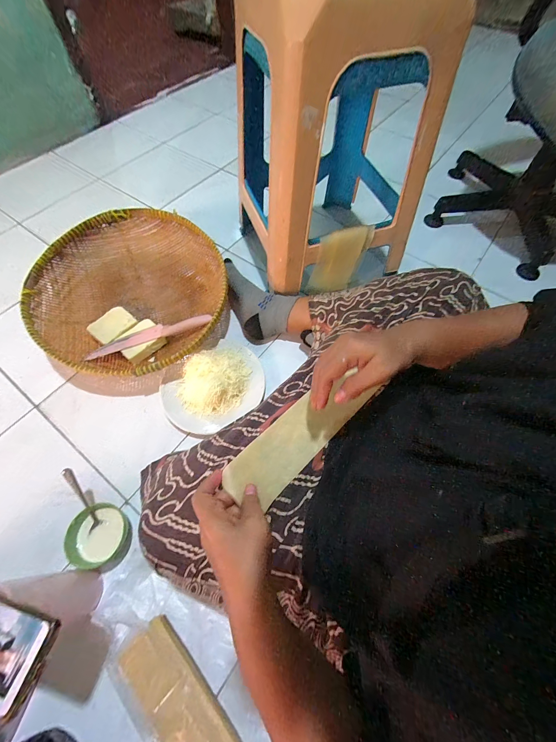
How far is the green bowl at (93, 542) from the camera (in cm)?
47.9
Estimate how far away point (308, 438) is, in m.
0.341
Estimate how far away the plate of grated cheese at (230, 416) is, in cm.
59.5
